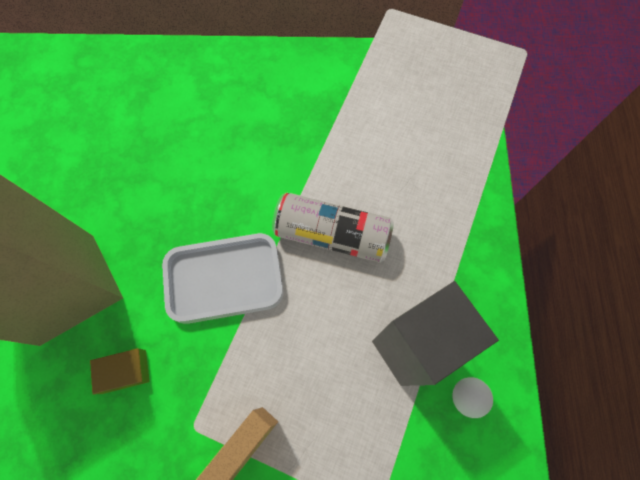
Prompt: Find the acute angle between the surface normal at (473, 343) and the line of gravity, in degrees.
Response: ~0°

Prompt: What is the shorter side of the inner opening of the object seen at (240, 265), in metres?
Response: ~0.077 m

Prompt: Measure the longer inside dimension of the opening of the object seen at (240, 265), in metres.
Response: ~0.122 m

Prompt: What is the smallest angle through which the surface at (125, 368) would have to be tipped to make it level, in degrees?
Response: ~0°

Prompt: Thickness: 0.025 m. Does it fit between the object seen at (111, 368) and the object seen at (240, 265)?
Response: Yes

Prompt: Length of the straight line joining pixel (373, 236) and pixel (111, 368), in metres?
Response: ~0.314 m

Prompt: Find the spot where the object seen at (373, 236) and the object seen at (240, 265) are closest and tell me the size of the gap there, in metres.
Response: ~0.005 m

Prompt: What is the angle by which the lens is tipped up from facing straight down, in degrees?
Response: ~19°

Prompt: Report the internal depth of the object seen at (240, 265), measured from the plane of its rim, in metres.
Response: ~0.013 m

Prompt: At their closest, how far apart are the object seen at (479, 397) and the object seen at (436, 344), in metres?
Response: ~0.027 m

